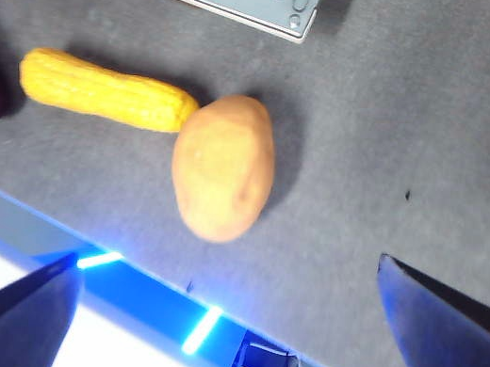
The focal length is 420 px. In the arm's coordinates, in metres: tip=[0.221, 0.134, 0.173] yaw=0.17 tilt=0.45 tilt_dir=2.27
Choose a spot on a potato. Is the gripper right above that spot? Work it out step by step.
Potato: at (224, 166)
Where the gripper would land: (287, 223)
Gap right in the picture ≈ -0.029 m
Gap up in the picture ≈ 0.036 m
Picture right, in the arm's axes = (cos(yaw), sin(yaw)) = (cos(0.17), sin(0.17)) = (0.986, 0.169)
Picture up, in the arm's axes = (-sin(yaw), cos(yaw)) = (-0.169, 0.986)
Move = gap right × picture right + gap up × picture up = -0.029 × (0.986, 0.169) + 0.036 × (-0.169, 0.986) = (-0.035, 0.031) m
Target = tip + move = (0.221, 0.134) + (-0.035, 0.031) = (0.186, 0.165) m
Length of the move = √((-0.035)² + 0.031²) = 0.047 m
Lined up (within 0.02 m)? 0.047 ≥ 0.02, so no
